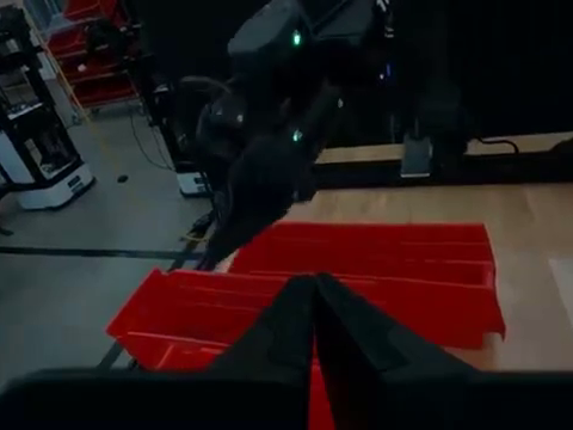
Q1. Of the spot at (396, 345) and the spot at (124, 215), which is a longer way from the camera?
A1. the spot at (124, 215)

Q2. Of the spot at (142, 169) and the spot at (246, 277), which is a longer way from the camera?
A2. the spot at (142, 169)

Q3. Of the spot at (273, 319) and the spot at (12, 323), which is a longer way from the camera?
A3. the spot at (12, 323)

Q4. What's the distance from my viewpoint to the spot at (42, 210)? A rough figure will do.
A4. 3.5 meters

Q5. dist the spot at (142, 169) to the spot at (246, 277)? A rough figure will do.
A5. 3.7 meters

